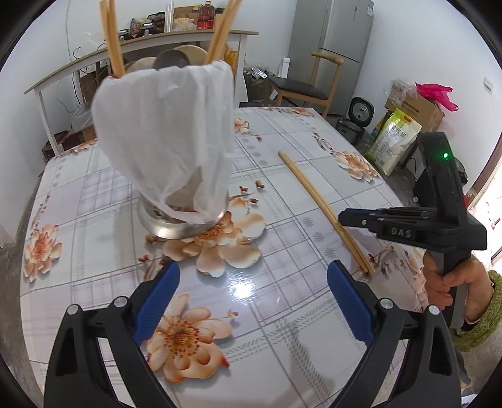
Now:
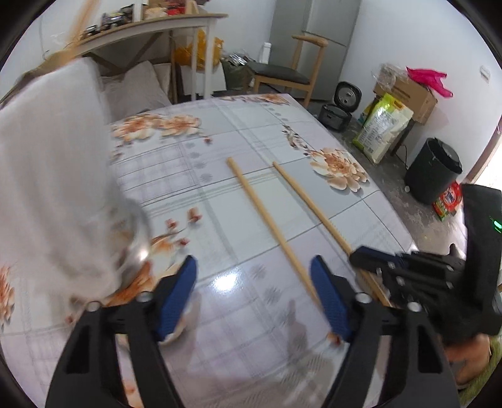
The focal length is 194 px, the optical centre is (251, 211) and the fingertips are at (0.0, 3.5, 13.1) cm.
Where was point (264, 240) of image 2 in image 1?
[310, 203]
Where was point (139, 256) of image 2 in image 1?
[220, 209]
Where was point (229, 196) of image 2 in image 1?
[282, 175]
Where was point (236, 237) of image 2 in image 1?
[290, 200]
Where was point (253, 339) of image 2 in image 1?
[310, 265]
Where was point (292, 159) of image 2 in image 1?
[322, 156]
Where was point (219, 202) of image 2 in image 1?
[275, 178]
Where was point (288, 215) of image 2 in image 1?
[324, 190]
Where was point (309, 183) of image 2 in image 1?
[336, 173]
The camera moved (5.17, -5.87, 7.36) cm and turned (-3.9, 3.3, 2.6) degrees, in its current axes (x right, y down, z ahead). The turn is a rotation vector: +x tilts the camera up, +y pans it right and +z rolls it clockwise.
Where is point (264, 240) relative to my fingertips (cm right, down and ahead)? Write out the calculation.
Same point in image 1: (310, 203)
Lens distortion: small
With the camera's turn undone = (310, 203) rotated by (3.9, -3.3, -2.6) degrees = (298, 188)
Parallax in y = 188 - 240 = -52 px
Pixels from centre = 188 - 211 = -23 px
Depth = (focal length · move down - pixels from centre · move ahead) / parallax = (194 · (-5.87) - (-23) · 7.36) / (-52) = (-1138.78 - (-169.28)) / (-52) = -969.5 / (-52) = 18.6 cm
Right of the camera = (x - centre x) · depth / focal length = (264 - 251) · 18.6 / 194 = 1.2 cm
Down from the camera = (y - centre y) · depth / focal length = (240 - 211) · 18.6 / 194 = 2.8 cm
Offset = (right, down, depth) - fingertips = (1.2, 2.8, 18.6) - (0.0, 3.5, 13.1) = (1.2, -0.7, 5.5) cm
Is that point where the fingertips would close? no
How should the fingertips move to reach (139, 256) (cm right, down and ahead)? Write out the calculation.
Same point in image 1: (220, 209)
Lens distortion: too large to triangulate
Estimated depth ≈ 14.8 cm
Right of the camera ≈ -10.0 cm
Down from the camera ≈ 4.1 cm
Offset = (right, down, depth) - fingertips = (-10.0, 4.1, 14.8) - (0.0, 3.5, 13.1) = (-10.0, 0.6, 1.7) cm
Is that point where the fingertips would close? no
